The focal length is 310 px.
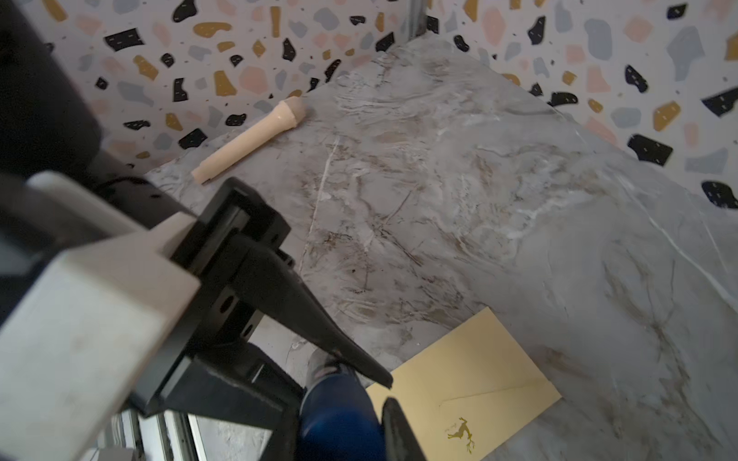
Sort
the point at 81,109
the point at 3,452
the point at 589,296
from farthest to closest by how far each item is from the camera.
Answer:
the point at 589,296
the point at 81,109
the point at 3,452

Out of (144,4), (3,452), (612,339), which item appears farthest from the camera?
(144,4)

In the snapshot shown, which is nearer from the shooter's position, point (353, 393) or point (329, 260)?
point (353, 393)

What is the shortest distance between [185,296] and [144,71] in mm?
644

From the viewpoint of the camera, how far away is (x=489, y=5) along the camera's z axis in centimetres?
62.0

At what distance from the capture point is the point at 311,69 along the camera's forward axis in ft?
2.311

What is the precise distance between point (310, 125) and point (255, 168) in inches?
5.43

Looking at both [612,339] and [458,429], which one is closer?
[458,429]

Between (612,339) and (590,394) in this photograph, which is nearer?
(590,394)

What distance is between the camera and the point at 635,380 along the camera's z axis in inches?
13.85

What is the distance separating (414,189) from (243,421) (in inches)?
16.80

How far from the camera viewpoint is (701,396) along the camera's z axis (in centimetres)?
34.4

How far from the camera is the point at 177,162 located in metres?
0.566

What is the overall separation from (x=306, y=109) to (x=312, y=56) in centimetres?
14.7

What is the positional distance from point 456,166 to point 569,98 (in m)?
0.245

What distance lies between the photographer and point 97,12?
0.441 metres

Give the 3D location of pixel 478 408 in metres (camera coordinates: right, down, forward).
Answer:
(0.115, 0.179, 0.337)

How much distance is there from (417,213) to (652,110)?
36.7 cm

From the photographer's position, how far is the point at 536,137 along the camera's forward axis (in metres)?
0.549

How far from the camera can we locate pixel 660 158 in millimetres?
512

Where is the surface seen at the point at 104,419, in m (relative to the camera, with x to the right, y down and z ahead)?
(-0.045, 0.030, 0.048)

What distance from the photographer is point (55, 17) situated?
417 mm

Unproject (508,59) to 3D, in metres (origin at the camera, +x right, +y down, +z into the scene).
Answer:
(0.268, -0.311, 0.638)
